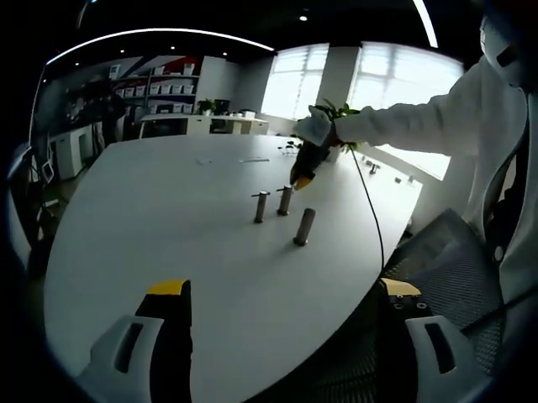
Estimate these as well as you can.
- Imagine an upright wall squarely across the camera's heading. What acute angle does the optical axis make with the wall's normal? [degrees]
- 28°
